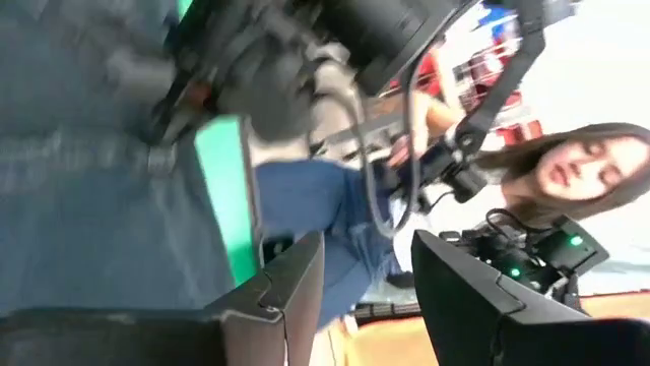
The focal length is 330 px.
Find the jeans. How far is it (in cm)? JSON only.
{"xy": [312, 191], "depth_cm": 77.7}
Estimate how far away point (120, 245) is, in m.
0.228
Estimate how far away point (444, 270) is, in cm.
7.8
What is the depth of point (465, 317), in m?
0.068
